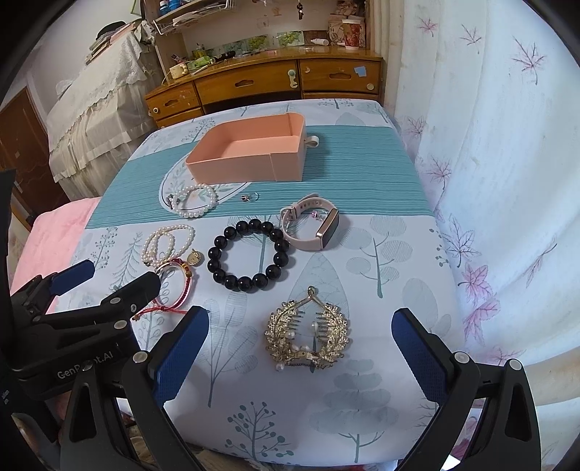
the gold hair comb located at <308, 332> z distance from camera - 19.2 cm
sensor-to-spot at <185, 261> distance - 24.7 cm
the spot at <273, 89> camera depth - 79.4 cm
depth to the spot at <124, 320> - 7.7 cm
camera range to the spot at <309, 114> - 41.6 cm
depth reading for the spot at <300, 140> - 27.5 cm
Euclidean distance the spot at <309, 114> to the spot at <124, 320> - 48.0 cm
